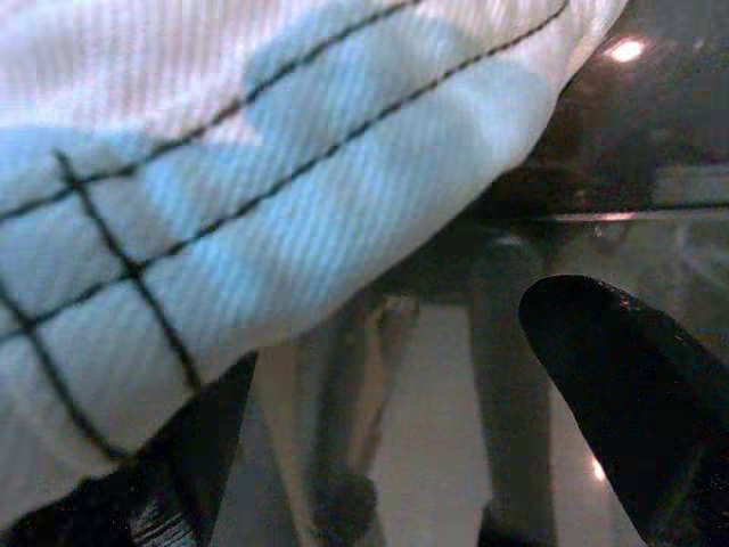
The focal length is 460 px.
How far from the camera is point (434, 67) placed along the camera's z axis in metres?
0.065

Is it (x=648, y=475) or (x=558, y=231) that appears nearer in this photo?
(x=648, y=475)

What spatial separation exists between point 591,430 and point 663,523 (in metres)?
0.018

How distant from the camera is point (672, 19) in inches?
3.26

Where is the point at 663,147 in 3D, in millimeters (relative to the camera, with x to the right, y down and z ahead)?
(60, -24, 92)

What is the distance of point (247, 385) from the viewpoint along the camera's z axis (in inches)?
3.36

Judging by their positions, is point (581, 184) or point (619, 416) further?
point (581, 184)

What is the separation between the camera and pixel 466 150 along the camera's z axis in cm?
6.3

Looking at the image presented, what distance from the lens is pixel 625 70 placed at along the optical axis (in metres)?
0.087

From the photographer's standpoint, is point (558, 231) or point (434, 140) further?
point (558, 231)

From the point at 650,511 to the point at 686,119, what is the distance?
0.071m

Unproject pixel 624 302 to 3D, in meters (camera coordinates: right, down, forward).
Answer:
(0.042, 0.005, 0.074)

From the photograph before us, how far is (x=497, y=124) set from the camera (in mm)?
65

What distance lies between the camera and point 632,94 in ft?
0.291

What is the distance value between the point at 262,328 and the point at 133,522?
0.093ft

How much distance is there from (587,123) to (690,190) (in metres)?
0.026

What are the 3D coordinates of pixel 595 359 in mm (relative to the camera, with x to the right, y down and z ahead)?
(39, 15, 77)

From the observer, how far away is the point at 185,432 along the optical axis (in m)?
0.064

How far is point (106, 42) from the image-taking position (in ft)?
0.183

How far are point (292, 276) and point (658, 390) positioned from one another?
53 millimetres
